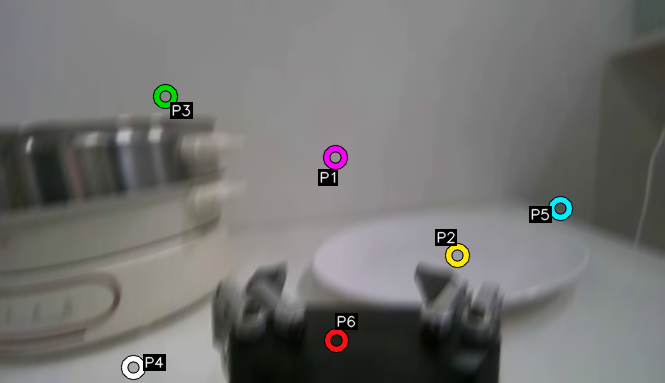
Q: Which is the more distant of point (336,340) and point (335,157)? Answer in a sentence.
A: Point (335,157), it's more distant.
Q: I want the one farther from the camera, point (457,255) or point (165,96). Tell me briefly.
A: Farther: point (165,96)
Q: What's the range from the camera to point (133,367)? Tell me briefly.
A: Roughly 0.295 metres.
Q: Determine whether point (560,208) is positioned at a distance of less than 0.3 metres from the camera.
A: No
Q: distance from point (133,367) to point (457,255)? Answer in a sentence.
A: It's about 0.359 metres.
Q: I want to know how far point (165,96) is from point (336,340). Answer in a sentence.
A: They're about 0.655 metres apart.
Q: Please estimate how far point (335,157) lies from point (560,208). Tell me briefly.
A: 0.462 metres
